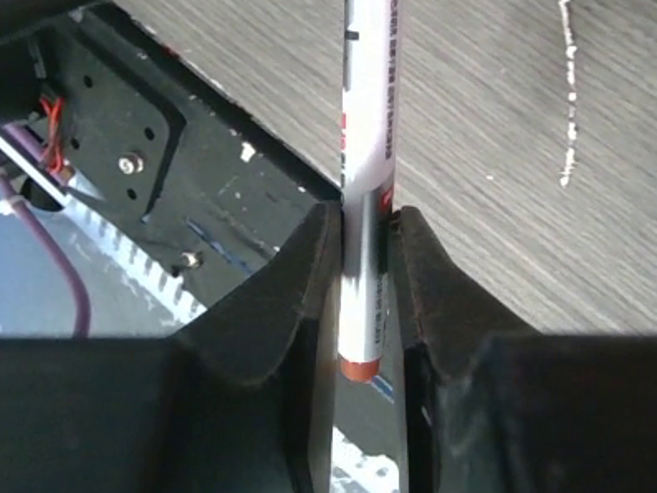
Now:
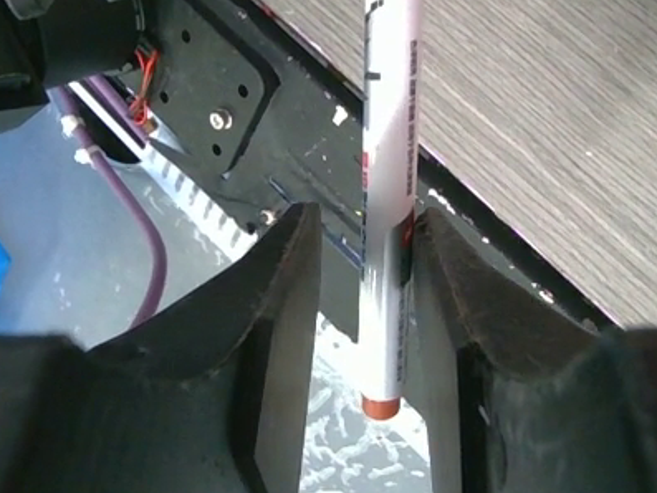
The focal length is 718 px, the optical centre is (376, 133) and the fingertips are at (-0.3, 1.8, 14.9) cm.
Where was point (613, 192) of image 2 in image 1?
[517, 216]
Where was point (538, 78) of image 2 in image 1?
[432, 104]
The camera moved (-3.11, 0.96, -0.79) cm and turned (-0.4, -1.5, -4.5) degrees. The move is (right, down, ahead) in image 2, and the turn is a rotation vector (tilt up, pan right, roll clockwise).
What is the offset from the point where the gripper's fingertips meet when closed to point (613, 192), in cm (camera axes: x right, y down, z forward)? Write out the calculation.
Match in image 1: (517, 216)
Lens distortion: small
Corrected for the turn = (517, 216) rotated by (0.4, 1.5, 4.5) degrees = (530, 223)
Parallax in x = 530 - 613 = -83 px
Pixels from centre = 530 - 376 = 154 px
Depth = (focal length × move right - pixels from centre × move ahead) / parallax = (718 × (-3.11) - 154 × (-0.79)) / (-83) = (-2232.98 - (-121.66)) / (-83) = -2111.32 / (-83) = 25.4 cm
Right of the camera = (x - centre x) × depth / focal length = (613 - 376) × 25.4 / 718 = 8.4 cm
Down from the camera = (y - centre y) × depth / focal length = (192 - 133) × 25.4 / 718 = 2.1 cm
From the fingertips = (right, down, depth) - fingertips = (8.4, 2.1, 25.4) - (-0.3, 1.8, 14.9) = (8.7, 0.3, 10.5) cm
Between the fingers? no
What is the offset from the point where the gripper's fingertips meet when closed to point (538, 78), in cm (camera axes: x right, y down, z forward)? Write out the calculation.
Match in image 1: (432, 104)
Lens distortion: small
Corrected for the turn = (432, 104) rotated by (0.4, 1.5, 4.5) degrees = (453, 104)
Parallax in x = 453 - 538 = -85 px
Pixels from centre = 453 - 376 = 77 px
Depth = (focal length × move right - pixels from centre × move ahead) / parallax = (718 × (-3.11) - 77 × (-0.79)) / (-85) = (-2232.98 - (-60.83)) / (-85) = -2172.15 / (-85) = 25.6 cm
Right of the camera = (x - centre x) × depth / focal length = (538 - 376) × 25.6 / 718 = 5.8 cm
Down from the camera = (y - centre y) × depth / focal length = (78 - 133) × 25.6 / 718 = -2.0 cm
From the fingertips = (right, down, depth) - fingertips = (5.8, -2.0, 25.6) - (-0.3, 1.8, 14.9) = (6.1, -3.8, 10.7) cm
Between the fingers? no
